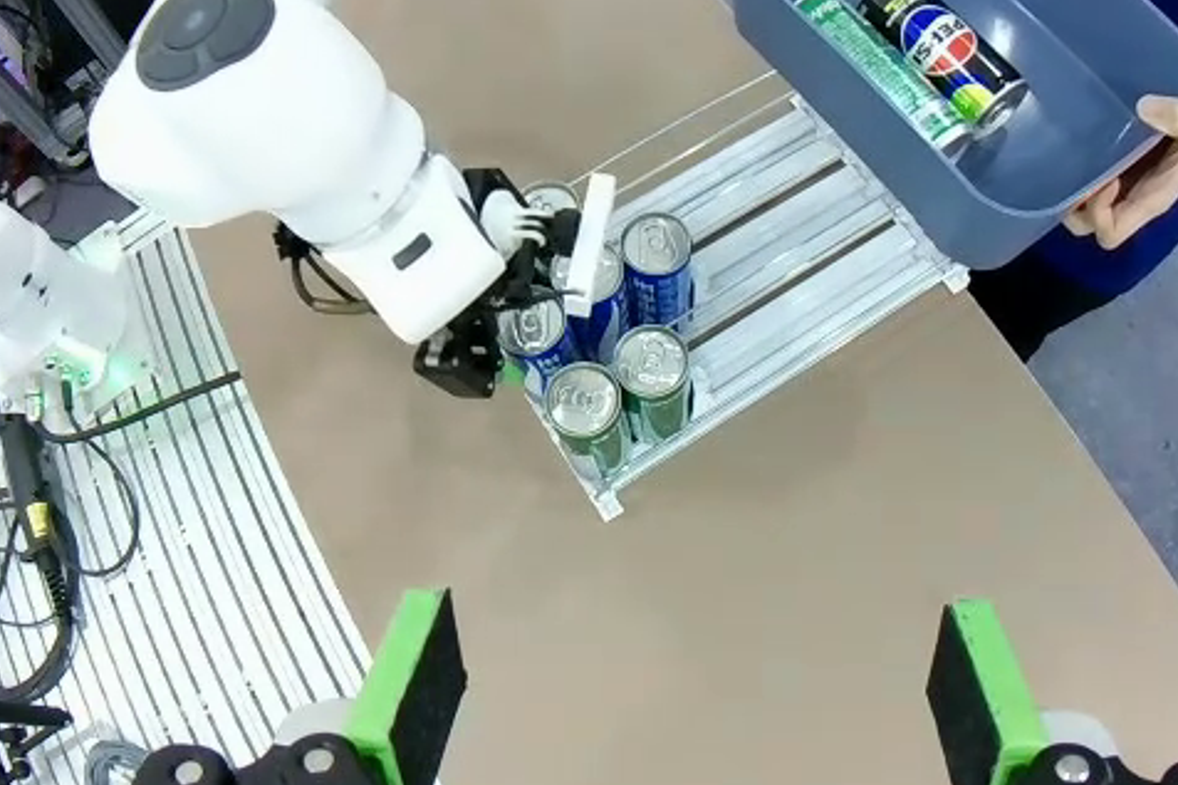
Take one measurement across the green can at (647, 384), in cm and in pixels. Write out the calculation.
Actual span ≈ 4.4 cm
Edge pixels: (623, 389), (689, 378)
Span in the image = √((689 - 623)² + (389 - 378)²) = 67 px
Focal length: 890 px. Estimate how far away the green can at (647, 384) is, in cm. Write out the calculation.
Distance from the camera = focal length · actual span / span in the image = 890 · 4.4 / 67 = 58.4 cm
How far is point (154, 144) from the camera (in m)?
0.349
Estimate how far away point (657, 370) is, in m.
0.595
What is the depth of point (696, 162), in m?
0.811
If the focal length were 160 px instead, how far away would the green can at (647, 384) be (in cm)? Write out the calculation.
Distance from the camera = focal length · actual span / span in the image = 160 · 4.4 / 67 = 10.5 cm
